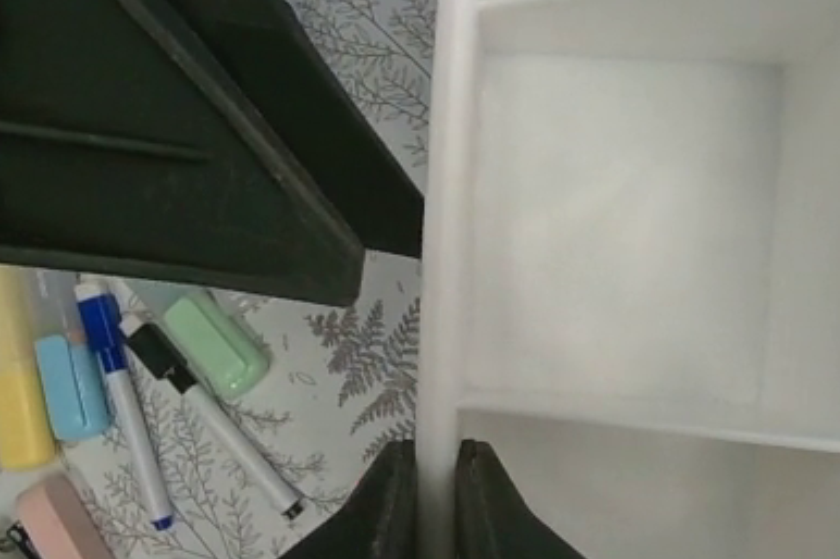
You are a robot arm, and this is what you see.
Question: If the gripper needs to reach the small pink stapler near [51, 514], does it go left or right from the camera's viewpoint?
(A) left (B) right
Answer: A

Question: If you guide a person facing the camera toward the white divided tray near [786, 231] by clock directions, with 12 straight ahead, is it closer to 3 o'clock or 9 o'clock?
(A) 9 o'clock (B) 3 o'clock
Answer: A

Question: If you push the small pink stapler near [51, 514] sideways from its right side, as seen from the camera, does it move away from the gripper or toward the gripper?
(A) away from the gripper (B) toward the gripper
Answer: A

